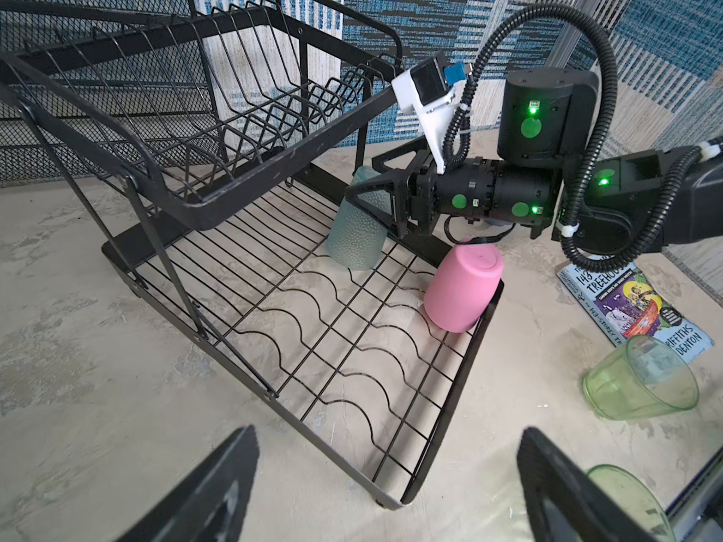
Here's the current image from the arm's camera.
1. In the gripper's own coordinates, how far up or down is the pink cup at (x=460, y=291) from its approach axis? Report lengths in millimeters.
Move the gripper 95mm down.
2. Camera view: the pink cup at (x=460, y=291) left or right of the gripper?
My answer: right.
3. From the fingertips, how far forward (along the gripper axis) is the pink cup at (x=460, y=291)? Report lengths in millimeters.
Around 246mm to go.
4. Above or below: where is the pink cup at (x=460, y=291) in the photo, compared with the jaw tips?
The pink cup at (x=460, y=291) appears above the jaw tips in the photo.
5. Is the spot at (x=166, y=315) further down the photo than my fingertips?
No.
